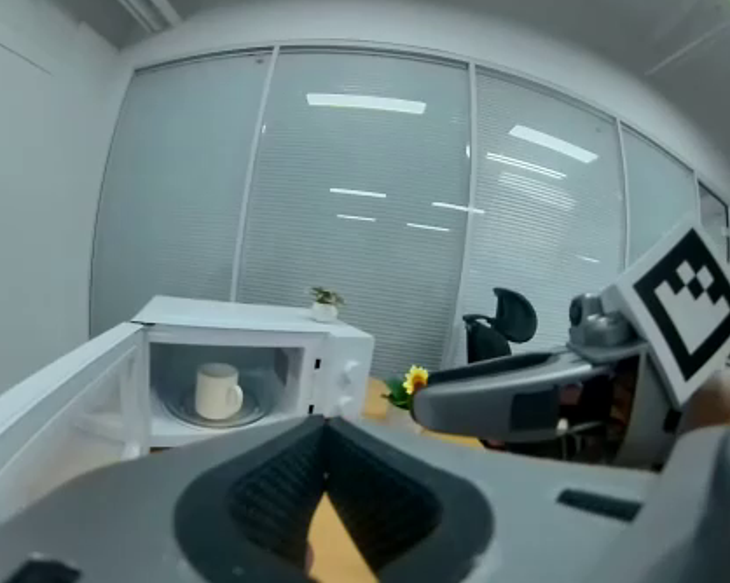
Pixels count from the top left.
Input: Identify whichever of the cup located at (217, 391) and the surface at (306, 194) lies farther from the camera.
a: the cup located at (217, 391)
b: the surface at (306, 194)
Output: b
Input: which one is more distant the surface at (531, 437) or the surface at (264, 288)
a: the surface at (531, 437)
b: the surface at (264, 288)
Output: b
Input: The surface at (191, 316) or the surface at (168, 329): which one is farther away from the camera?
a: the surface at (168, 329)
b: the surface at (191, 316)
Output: b
